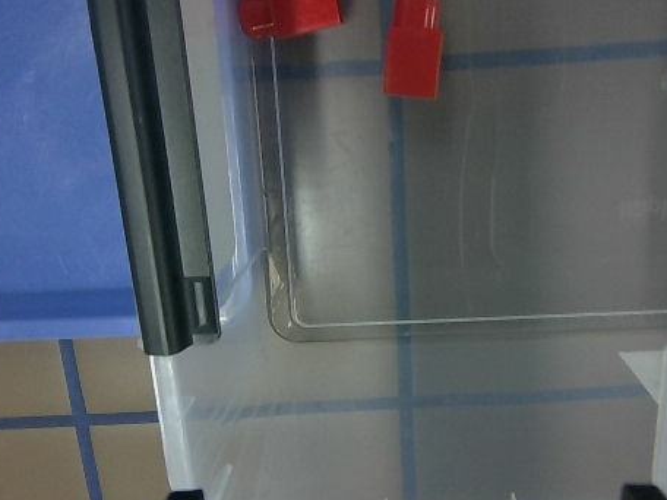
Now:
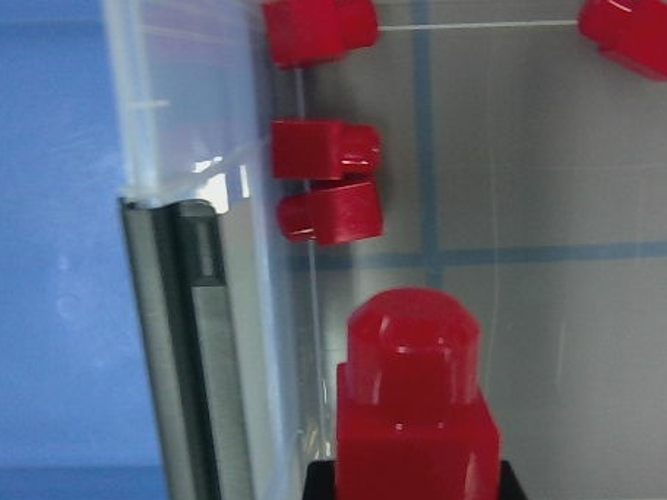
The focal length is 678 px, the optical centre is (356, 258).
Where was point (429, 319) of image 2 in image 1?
moved
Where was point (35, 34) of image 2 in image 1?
out of view
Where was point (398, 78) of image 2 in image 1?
out of view
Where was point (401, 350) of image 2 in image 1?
moved
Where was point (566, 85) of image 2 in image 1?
out of view
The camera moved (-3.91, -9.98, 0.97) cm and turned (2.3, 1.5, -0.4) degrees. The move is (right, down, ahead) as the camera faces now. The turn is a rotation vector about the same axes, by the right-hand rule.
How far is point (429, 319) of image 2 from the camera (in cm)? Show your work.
Same point in image 1: it moved, so can't triangulate
Estimated depth ≈ 13.6 cm
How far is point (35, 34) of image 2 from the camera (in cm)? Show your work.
Same point in image 1: out of view, so can't triangulate
Estimated depth ≈ 38.3 cm
